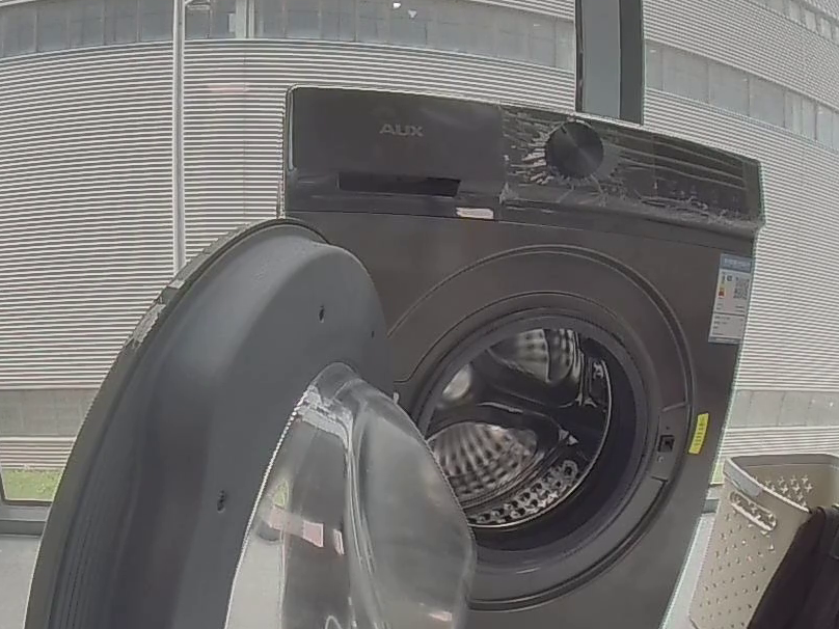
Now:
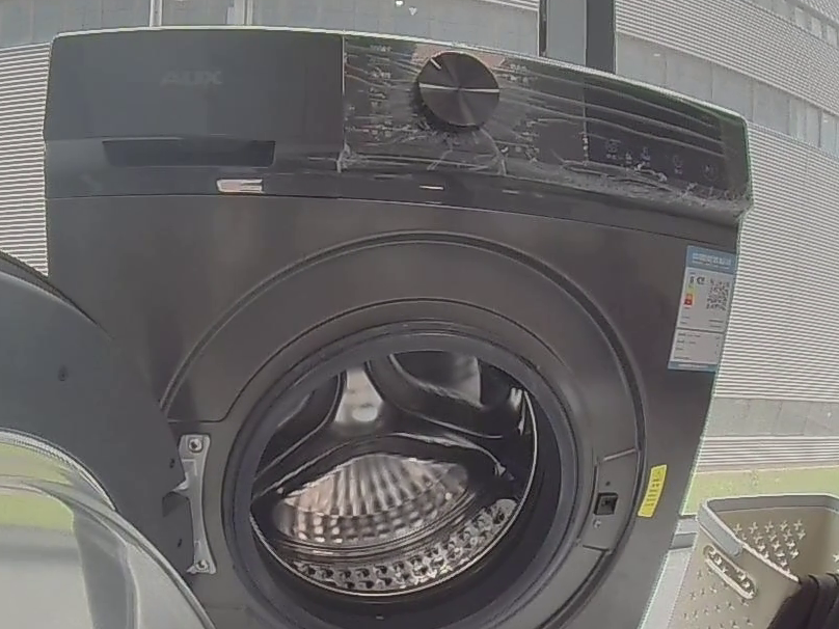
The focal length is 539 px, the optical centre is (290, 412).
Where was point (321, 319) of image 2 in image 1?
[481, 306]
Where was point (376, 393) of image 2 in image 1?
[470, 373]
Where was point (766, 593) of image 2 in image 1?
[784, 524]
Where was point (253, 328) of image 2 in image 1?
[436, 312]
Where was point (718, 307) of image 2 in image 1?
[741, 297]
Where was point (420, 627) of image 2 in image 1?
[532, 545]
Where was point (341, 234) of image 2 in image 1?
[498, 246]
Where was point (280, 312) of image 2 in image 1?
[455, 301]
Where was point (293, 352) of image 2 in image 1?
[461, 330]
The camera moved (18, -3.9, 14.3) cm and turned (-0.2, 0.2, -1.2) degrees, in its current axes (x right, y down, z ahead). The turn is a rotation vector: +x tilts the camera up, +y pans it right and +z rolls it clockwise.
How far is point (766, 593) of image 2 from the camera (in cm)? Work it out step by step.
In image 1: (784, 524)
Lens distortion: too large to triangulate
Depth ≈ 54.3 cm
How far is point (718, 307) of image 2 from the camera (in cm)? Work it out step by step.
In image 1: (741, 297)
Lens distortion: too large to triangulate
Depth ≈ 40.7 cm
